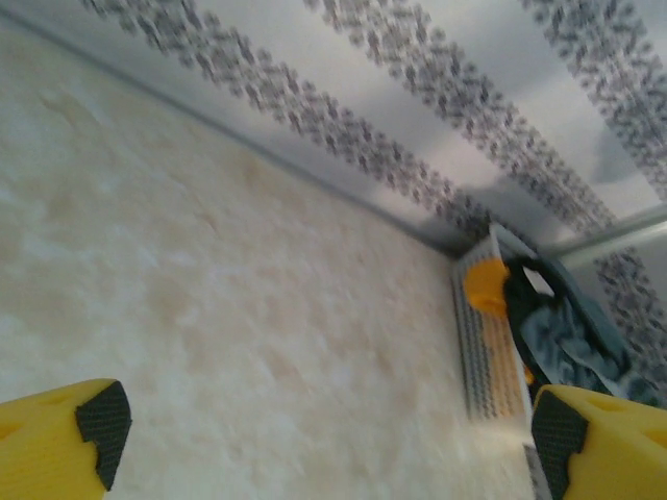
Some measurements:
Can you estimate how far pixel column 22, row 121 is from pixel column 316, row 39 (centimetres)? Approximately 27.3 centimetres.
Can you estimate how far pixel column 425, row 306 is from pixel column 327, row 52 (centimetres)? Approximately 38.8 centimetres.
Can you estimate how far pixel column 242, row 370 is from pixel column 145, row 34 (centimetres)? Approximately 33.9 centimetres.
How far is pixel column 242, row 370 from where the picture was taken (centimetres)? Approximately 38.3 centimetres.
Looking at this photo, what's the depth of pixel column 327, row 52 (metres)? Approximately 0.422 metres.
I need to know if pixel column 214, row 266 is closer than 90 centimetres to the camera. Yes.
